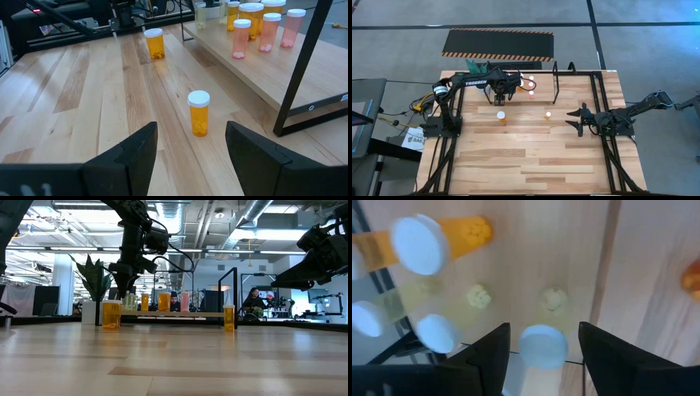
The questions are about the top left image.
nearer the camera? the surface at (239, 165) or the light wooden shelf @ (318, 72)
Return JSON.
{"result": "surface at (239, 165)"}
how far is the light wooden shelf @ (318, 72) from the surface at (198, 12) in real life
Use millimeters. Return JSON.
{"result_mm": 298}
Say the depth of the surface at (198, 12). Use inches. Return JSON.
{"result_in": 17}
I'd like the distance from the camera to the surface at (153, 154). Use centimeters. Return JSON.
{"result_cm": 9}
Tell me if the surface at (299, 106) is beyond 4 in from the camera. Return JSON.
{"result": true}
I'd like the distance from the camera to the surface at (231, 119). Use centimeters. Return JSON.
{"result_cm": 27}
